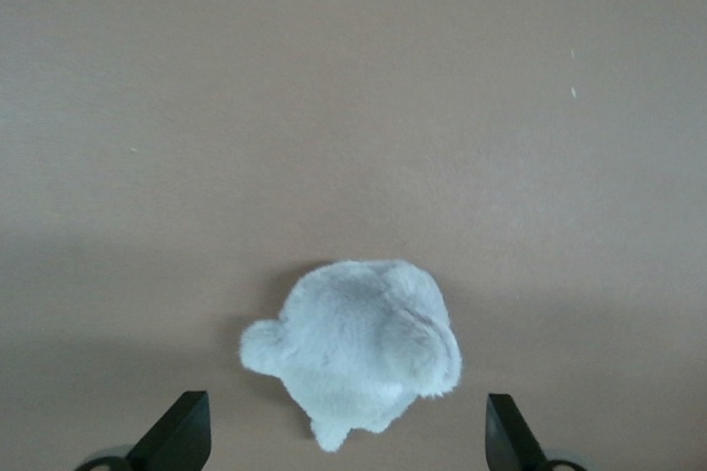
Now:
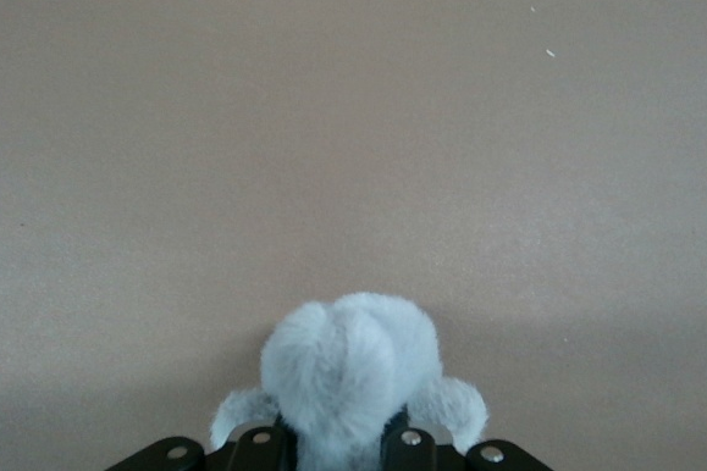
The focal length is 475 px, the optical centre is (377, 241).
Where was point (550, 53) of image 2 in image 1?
[573, 92]
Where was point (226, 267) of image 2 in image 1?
[306, 189]
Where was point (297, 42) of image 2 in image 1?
[394, 31]
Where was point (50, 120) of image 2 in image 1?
[200, 43]
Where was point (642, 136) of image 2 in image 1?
[615, 172]
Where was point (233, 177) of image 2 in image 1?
[325, 124]
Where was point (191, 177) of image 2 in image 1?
[295, 116]
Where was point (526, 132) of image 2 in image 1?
[537, 147]
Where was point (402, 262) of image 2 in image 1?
[426, 217]
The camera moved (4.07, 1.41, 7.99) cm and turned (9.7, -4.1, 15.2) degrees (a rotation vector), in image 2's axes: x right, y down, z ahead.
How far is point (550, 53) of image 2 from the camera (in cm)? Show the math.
Same point in image 1: (573, 92)
Lens distortion: small
Corrected for the turn = (573, 92) rotated by (-9.7, 4.1, -15.2) degrees = (568, 124)
Shift in y = 124 - 53 = 71 px
Pixels from centre = 124 - 241 = -117 px
Depth = (focal length · move down - pixels from centre · move ahead) / shift = (475 · 1.41 - (-117) · 7.99) / 71 = (669.75 - (-934.83)) / 71 = 1604.58 / 71 = 22.6 cm
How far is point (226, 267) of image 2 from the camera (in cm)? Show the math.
Same point in image 1: (306, 189)
Lens distortion: small
Corrected for the turn = (306, 189) rotated by (-9.7, 4.1, -15.2) degrees = (340, 285)
Shift in x = 340 - 226 = 114 px
Pixels from centre = 340 - 377 = -37 px
Depth = (focal length · move right - pixels from centre · move ahead) / shift = (475 · 4.07 - (-37) · 7.99) / 114 = (1933.25 - (-295.63)) / 114 = 2228.88 / 114 = 19.6 cm
